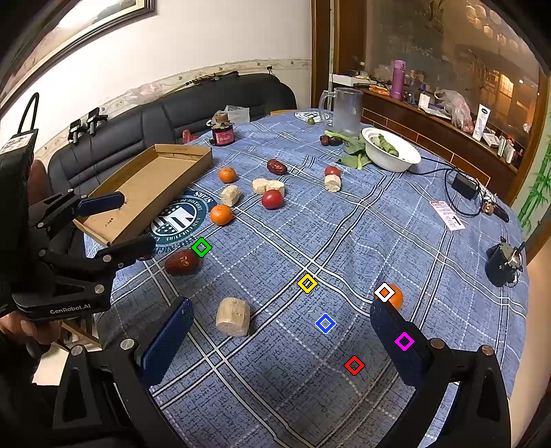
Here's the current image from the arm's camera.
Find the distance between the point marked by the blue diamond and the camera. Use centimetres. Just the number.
20.8
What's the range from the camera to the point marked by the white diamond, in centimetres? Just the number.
20.8
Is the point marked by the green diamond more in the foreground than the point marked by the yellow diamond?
no
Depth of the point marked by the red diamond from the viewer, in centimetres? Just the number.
17.4
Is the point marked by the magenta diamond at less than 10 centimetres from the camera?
yes
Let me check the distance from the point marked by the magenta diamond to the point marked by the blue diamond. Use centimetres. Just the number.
14.6
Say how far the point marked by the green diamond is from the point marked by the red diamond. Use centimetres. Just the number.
24.3
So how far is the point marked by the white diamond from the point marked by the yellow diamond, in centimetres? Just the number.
9.1
